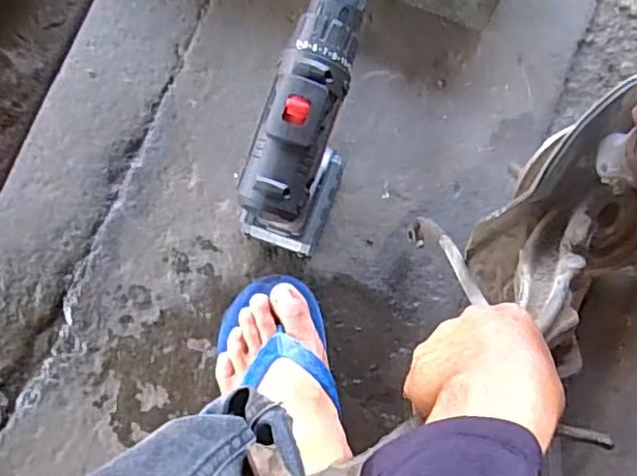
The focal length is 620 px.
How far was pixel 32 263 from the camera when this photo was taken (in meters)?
0.612

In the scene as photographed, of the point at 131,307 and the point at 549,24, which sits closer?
the point at 131,307

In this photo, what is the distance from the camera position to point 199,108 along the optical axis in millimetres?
637

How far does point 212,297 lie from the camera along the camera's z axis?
60.6 cm

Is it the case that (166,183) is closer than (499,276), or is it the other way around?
(499,276)

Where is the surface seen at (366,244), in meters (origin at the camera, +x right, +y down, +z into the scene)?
(0.048, 0.007, 0.618)

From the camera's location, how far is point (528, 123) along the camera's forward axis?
64.1 cm

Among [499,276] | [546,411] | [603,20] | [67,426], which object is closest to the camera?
[546,411]

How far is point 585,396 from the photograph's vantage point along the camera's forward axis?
22.88 inches

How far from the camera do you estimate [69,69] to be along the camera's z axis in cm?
63.9

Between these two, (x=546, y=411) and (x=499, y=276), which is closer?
(x=546, y=411)

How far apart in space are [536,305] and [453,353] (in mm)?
123

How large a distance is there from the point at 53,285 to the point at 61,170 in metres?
0.111

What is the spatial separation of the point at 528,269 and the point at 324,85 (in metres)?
0.203

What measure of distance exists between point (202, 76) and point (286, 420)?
379 mm

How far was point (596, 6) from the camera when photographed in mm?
668

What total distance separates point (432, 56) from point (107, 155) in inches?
13.58

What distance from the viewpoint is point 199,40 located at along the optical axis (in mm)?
650

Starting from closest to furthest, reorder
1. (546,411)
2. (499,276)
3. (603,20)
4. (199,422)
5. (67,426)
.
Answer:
(546,411), (199,422), (499,276), (67,426), (603,20)

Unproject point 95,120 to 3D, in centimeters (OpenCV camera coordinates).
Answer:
(-21.6, -11.5, 63.1)

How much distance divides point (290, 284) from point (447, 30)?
32.4cm

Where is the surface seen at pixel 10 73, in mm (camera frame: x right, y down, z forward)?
(-90, -48, 193)

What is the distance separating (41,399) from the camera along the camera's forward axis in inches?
23.44
